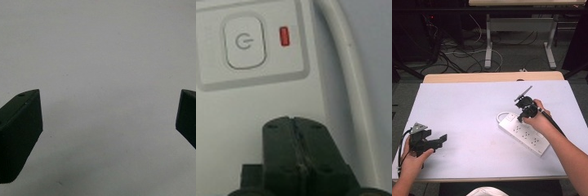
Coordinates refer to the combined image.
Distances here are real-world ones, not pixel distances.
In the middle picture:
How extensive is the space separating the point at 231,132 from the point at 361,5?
76 millimetres

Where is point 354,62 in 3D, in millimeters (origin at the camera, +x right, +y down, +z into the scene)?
(22, -13, 133)

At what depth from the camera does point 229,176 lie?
111 millimetres

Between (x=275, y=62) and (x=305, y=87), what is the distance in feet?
0.043

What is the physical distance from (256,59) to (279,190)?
5.3 centimetres

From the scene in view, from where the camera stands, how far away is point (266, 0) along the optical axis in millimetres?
120

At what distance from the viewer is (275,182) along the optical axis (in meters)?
0.073

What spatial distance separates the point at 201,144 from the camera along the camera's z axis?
0.112m

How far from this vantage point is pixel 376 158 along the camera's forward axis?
0.123 meters

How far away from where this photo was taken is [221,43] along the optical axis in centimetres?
11.6

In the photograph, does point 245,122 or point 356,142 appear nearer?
point 245,122

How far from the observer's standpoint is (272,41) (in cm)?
11.6

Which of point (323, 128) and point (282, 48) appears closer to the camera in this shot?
point (323, 128)

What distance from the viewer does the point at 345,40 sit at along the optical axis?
0.135m

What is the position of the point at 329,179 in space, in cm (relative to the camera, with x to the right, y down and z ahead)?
(0.7, 1.7, 7.2)

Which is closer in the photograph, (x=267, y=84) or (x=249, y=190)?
(x=249, y=190)
